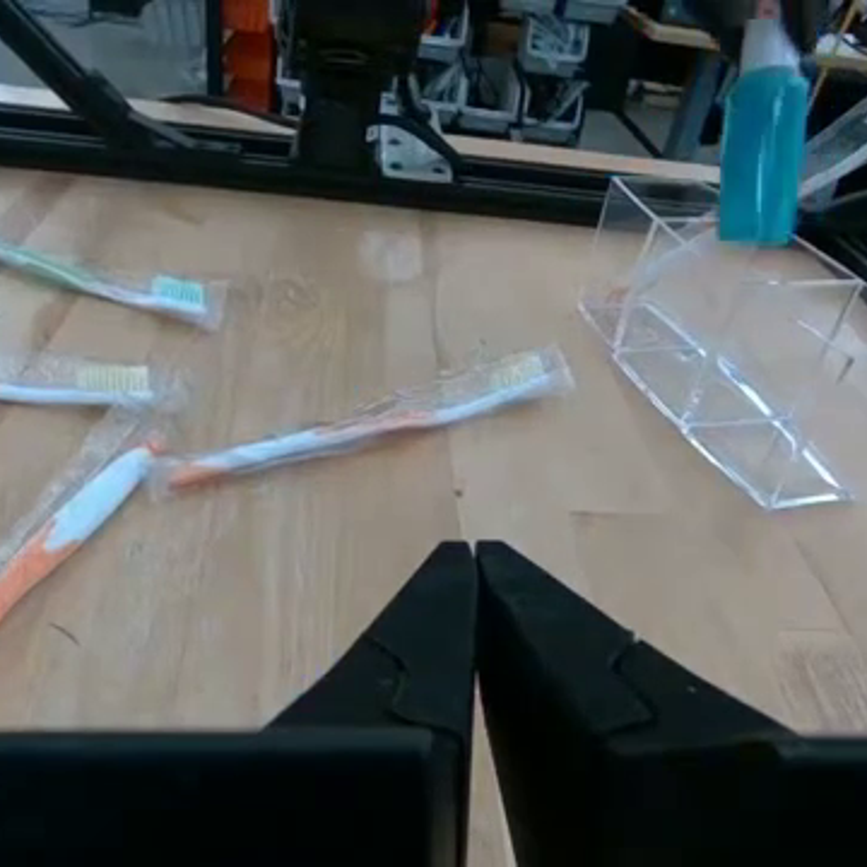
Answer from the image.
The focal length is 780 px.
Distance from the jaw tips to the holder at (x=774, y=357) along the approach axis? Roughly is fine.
around 33 cm
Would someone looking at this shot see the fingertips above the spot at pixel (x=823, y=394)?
no
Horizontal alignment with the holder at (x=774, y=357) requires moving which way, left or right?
right
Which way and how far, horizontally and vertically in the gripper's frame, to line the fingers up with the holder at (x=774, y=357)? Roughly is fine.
right by 20 cm, then down by 6 cm
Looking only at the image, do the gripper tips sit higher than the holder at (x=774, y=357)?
no
